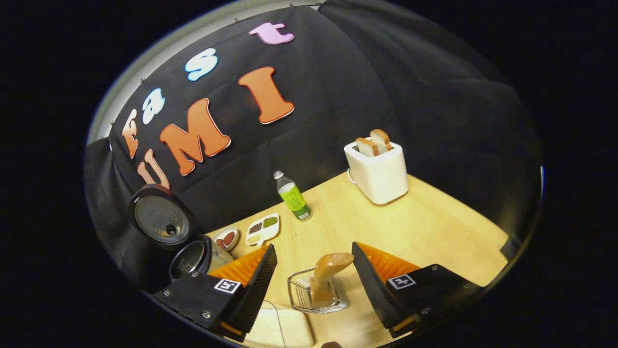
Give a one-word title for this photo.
Breakfast

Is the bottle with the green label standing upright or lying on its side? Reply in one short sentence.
The bottle is standing upright.

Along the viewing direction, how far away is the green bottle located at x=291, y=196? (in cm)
46.3

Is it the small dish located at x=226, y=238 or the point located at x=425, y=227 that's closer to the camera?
point located at x=425, y=227

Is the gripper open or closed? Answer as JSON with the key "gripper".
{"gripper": "open"}

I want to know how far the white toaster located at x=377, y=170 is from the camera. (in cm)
34.3

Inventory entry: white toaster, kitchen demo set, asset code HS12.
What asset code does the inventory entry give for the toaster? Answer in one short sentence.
The toaster's asset code is HS12.

